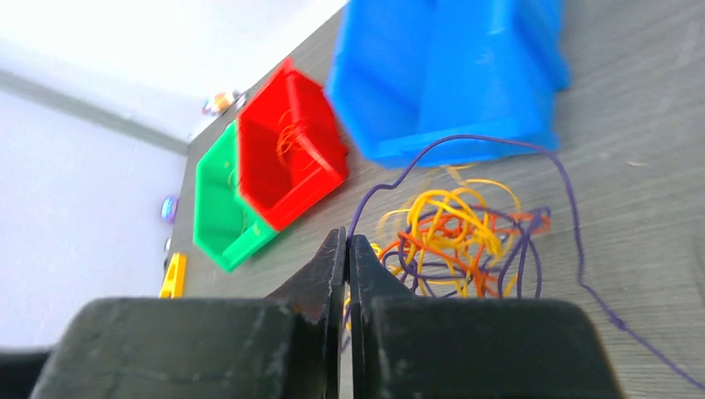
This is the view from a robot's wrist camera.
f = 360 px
How far away from the viewer does point 228,77 sit in mm? Reply in plain English.

726mm from the camera.

Tell me the depth offset from point 577,227 to point 398,79. (Unit: mm) Reply in plain English.

Point 398,79 sits 106mm further back.

how far apart point 16,113 and point 398,79
(Unit: mm) Reply in plain English.

About 808mm apart.

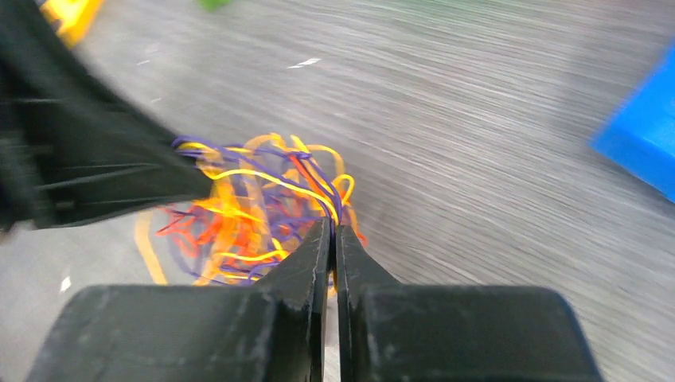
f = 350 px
How far away from the viewer does point 411,145 sit in mm? Reply in plain English.

240mm from the camera.

Tell me the depth offset from point 452,329 to point 251,255. (Unit: mm) Reply in plain English.

Point 251,255 sits 166mm further back.

how far apart point 587,313 and point 411,145
(Unit: mm) Reply in plain English.

About 140mm apart.

